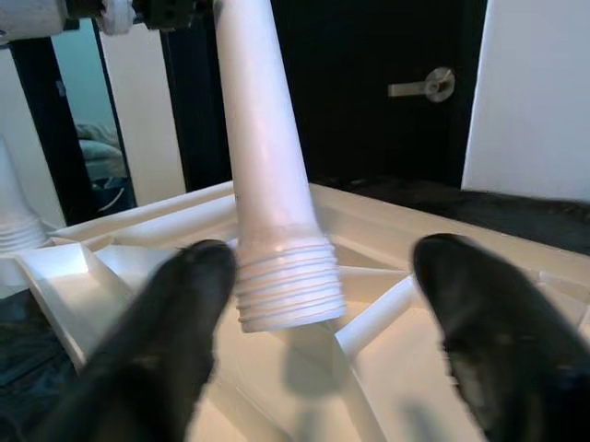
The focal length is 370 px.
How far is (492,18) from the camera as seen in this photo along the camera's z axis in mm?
608

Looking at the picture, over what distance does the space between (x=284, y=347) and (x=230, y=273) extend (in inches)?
6.53

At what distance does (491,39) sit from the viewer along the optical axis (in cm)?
61.4

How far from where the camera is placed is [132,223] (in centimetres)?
39.8

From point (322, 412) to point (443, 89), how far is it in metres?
0.711

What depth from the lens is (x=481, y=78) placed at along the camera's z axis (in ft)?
2.088

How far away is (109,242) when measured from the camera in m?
0.378

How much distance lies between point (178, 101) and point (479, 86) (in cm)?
69.2

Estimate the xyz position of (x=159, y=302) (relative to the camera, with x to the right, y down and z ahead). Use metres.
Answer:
(-0.026, 0.017, 0.070)

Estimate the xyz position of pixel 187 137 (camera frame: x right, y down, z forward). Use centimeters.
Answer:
(-28.4, -19.9, 97.5)

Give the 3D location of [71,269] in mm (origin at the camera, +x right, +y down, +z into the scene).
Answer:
(-213, 53, 351)

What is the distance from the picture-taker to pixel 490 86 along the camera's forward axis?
630 millimetres

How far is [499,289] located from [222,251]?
6.3 centimetres

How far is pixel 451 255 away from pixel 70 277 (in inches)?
14.10

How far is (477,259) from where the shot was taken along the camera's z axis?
0.276 ft

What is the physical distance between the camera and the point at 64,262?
0.349m

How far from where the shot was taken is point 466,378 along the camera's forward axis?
0.075 meters
